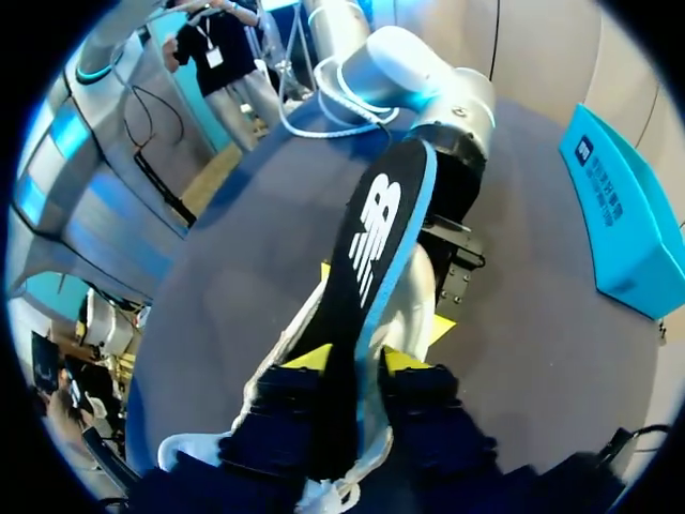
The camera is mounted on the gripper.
### Give me the depth of point <348, 287>. Report lengths in centimeters. Tell me briefly.
11.7 centimetres or so.

### What's the depth of the insole at <376, 245> in this frame, in centimeters? Tell me briefly.
Maybe 10.8 centimetres.

### I'd like to know the distance between the insole at <376, 245> and point <500, 334>. Report lengths in centimeters. Tell me briefly.
Around 17.9 centimetres.

### Taking 7 centimetres as the threshold, is point <417, 73> beyond it from the camera? Answer yes or no.
yes

### point <467, 353> vs point <311, 383>, which is further away
Answer in a sentence.
I'd go with point <467, 353>.

### depth from camera for point <360, 74>
Report lengths in centimeters. Answer in a sentence.
It's about 19.8 centimetres away.

